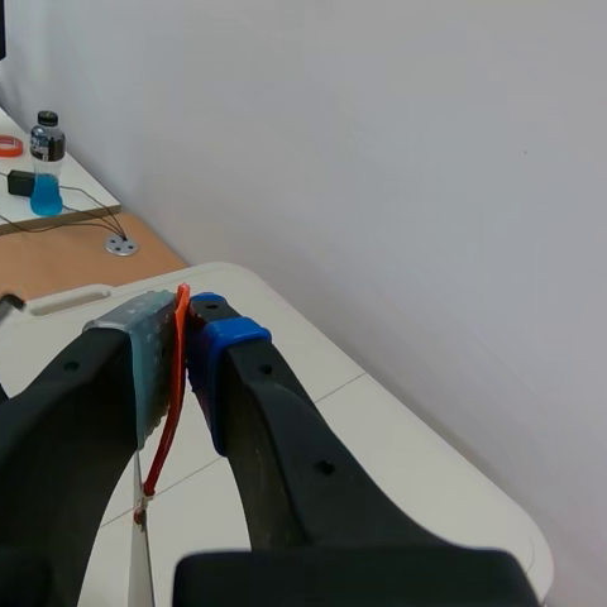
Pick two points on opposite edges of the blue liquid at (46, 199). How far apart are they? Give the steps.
True size ≈ 8.8 cm
Edge pixels: (46, 175), (46, 215)
Size in the image = 215 - 175 = 40 px
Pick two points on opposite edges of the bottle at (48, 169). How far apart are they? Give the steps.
True size ≈ 22.3 cm
Edge pixels: (48, 111), (48, 215)
Size in the image = 215 - 111 = 104 px
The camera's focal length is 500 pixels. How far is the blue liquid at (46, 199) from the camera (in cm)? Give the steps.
Distance from the camera = focal length × true size / size in the image = 500 × 8.8 / 40 = 110.0 cm
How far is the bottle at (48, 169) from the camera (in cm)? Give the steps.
Distance from the camera = focal length × true size / size in the image = 500 × 22.3 / 104 = 107.2 cm
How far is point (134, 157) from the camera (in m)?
1.13
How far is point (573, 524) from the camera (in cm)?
61.1
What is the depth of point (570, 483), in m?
0.60
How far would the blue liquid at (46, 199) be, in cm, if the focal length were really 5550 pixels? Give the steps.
Distance from the camera = focal length × true size / size in the image = 5550 × 8.8 / 40 = 1221.0 cm
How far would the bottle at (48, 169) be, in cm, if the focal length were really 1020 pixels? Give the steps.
Distance from the camera = focal length × true size / size in the image = 1020 × 22.3 / 104 = 218.7 cm
